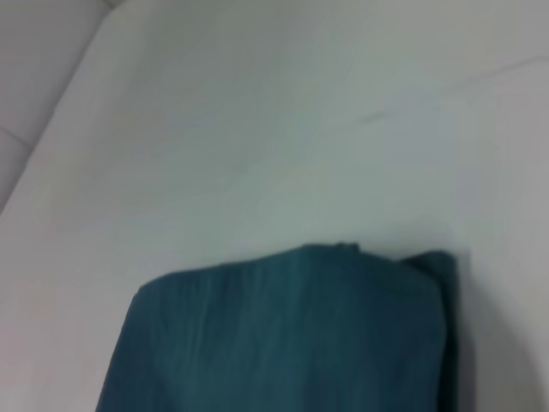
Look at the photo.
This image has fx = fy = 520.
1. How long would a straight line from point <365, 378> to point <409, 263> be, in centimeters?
approximately 6.8 cm
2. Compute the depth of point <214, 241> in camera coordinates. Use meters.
approximately 0.427 m
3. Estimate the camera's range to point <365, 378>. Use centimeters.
approximately 26.2 cm
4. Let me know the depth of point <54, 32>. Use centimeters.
approximately 101.2 cm
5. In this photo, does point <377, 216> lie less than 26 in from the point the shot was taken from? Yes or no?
yes
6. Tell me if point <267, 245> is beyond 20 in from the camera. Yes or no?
no
